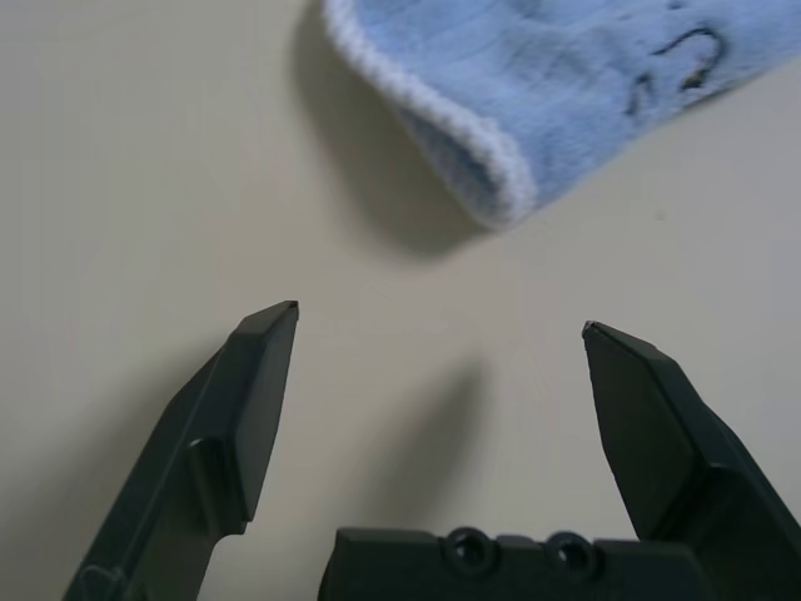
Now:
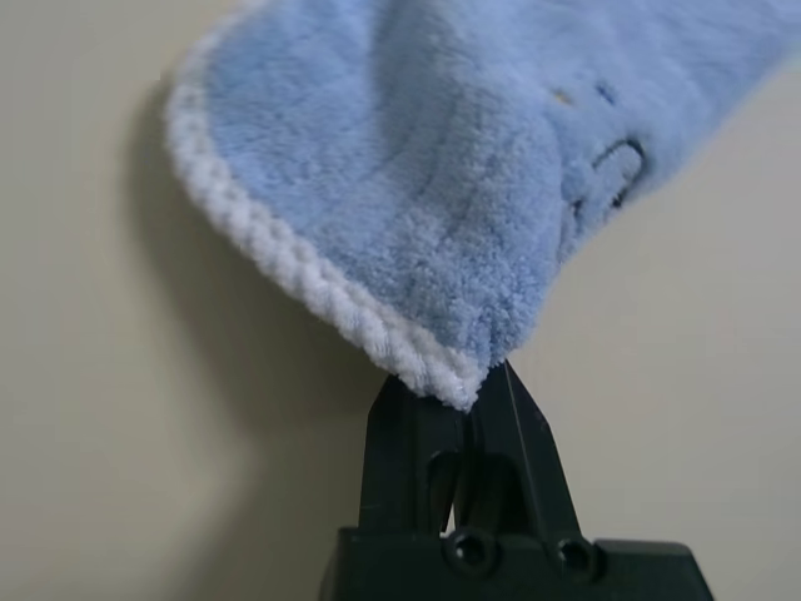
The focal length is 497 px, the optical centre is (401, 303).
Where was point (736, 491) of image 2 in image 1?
out of view
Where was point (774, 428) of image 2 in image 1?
out of view
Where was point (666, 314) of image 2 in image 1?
out of view
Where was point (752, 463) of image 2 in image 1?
out of view
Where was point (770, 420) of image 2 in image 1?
out of view
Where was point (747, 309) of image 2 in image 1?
out of view
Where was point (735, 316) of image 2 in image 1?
out of view
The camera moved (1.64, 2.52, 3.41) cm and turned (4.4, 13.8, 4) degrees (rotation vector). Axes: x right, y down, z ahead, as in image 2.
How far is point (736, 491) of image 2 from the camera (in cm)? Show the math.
Match in image 1: out of view, so can't triangulate
Estimated depth ≈ 13.9 cm
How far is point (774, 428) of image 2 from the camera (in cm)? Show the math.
Match in image 1: out of view, so can't triangulate
Estimated depth ≈ 14.9 cm
